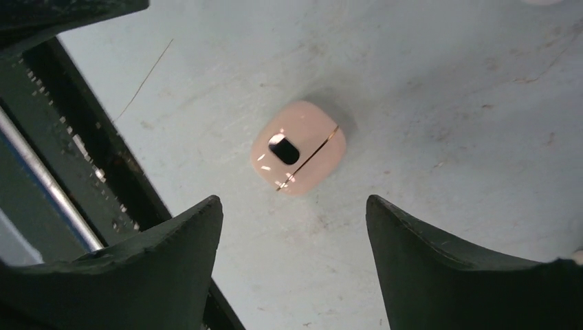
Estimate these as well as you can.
<question>How far left or right should I steer the arm to line up with the pale pink charging case at (298, 149)?</question>
<answer>right by 0.3 centimeters</answer>
<question>In the direction the gripper is pointing, how far off is the pale pink charging case at (298, 149)?</question>
<answer>approximately 2.8 centimeters</answer>
